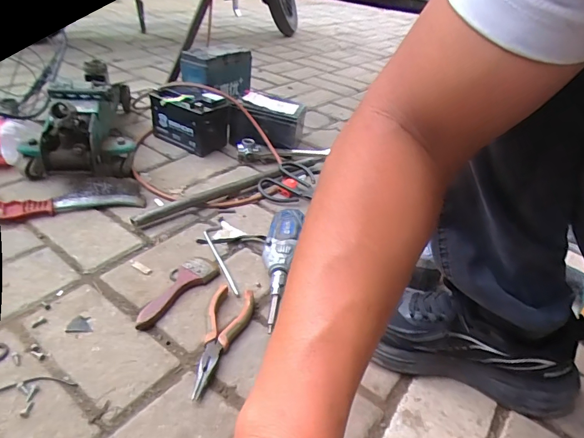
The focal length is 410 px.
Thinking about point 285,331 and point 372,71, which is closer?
point 285,331

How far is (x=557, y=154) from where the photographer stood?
1.008ft

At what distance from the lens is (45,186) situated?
0.680 metres

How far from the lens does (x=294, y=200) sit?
0.736 meters

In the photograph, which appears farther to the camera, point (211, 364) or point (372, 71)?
point (372, 71)

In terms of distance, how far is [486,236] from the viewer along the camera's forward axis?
1.283ft

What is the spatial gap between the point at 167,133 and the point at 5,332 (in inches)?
19.73

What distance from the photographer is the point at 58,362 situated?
0.441 meters

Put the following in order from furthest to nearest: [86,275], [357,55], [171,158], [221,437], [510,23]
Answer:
[357,55], [171,158], [86,275], [221,437], [510,23]

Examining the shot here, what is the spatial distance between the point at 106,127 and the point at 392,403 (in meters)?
0.779

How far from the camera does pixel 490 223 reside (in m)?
0.370

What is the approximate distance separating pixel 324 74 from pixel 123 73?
25.01 inches

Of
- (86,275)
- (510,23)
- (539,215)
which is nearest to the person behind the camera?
(510,23)

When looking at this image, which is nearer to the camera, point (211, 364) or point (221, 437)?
point (221, 437)

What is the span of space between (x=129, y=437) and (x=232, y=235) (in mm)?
320

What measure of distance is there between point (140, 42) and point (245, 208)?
1.093 meters

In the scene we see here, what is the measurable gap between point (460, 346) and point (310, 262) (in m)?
0.278

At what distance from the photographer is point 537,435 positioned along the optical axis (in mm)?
429

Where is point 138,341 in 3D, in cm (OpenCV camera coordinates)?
(-17.7, 14.1, 47.2)

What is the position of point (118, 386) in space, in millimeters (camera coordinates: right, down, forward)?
(-181, 174, 425)

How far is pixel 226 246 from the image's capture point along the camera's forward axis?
0.628 meters

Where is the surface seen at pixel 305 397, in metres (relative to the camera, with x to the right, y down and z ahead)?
(0.007, 0.090, 0.207)

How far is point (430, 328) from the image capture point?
1.448 feet
